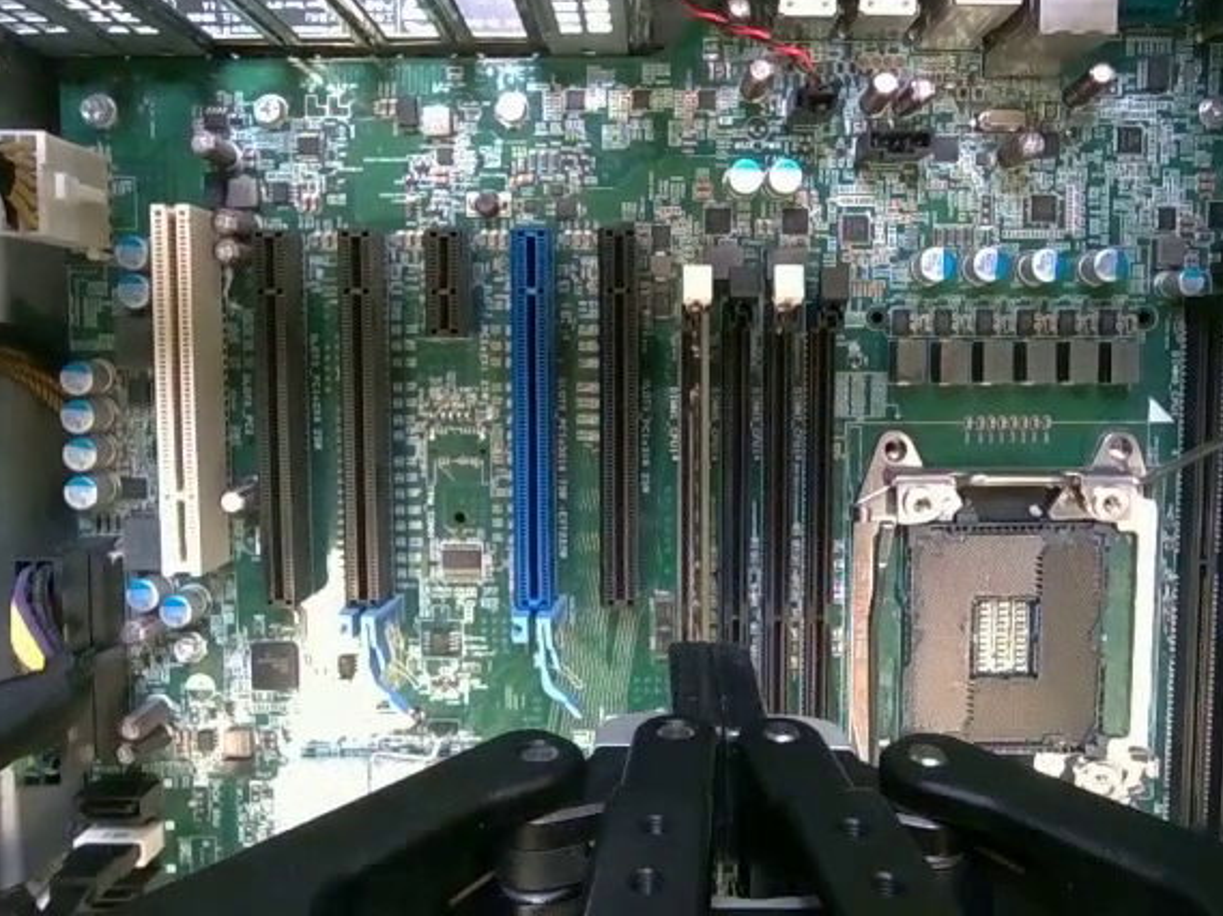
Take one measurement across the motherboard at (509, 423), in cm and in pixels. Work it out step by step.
Physical size ~ 26.5 cm
Opposite edges: (111, 449), (1186, 381)
Size in the image = sqrt((1186 - 111)**2 + (449 - 381)**2) = 1077 px
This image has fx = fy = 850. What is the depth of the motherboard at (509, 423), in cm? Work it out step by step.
Depth = focal length * physical size / size in the image = 850 * 26.5 / 1077 = 20.9 cm
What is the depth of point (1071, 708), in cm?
21.0
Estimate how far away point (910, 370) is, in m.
0.202
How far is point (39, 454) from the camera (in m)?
0.201
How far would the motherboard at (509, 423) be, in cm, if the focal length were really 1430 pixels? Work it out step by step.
Depth = focal length * physical size / size in the image = 1430 * 26.5 / 1077 = 35.2 cm
